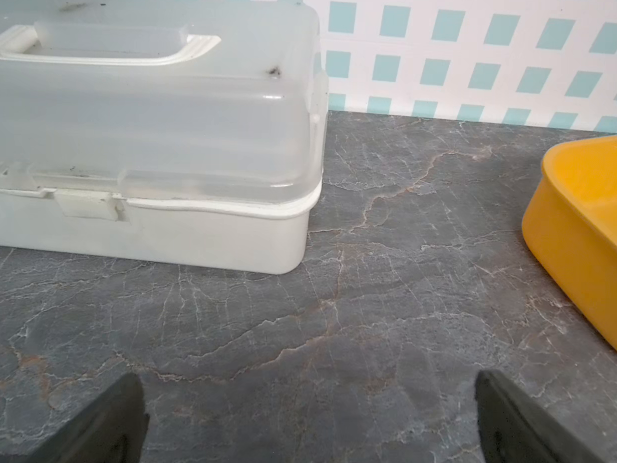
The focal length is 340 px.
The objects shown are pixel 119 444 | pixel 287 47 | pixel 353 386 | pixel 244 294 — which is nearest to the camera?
pixel 119 444

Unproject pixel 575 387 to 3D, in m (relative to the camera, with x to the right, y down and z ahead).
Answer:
(0.157, 0.085, 0.207)

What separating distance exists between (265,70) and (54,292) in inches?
7.96

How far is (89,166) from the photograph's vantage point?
7.12 inches

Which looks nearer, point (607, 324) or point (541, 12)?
point (607, 324)

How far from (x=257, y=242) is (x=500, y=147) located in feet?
1.008

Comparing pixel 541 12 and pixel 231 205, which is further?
pixel 541 12

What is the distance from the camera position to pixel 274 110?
0.513 ft

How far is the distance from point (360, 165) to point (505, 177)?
0.480 ft

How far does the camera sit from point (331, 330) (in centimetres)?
22.2

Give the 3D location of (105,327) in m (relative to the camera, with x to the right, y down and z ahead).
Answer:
(-0.129, 0.056, 0.215)

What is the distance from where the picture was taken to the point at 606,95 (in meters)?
0.395

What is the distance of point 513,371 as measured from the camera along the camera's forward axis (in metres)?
0.211

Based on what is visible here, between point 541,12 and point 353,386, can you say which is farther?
point 541,12

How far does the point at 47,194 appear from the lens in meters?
0.189

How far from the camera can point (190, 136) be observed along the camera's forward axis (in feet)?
0.547

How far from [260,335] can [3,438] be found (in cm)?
13.7

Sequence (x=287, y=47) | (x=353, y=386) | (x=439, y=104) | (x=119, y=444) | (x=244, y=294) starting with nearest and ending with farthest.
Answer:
(x=119, y=444) < (x=287, y=47) < (x=353, y=386) < (x=244, y=294) < (x=439, y=104)

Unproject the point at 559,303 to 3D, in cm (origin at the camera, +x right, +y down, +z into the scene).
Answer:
(17.8, 4.7, 24.4)

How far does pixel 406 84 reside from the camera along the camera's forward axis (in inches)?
15.93

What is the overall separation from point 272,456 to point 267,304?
8.1 cm

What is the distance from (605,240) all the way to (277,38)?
219 millimetres

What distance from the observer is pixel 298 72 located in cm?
15.8
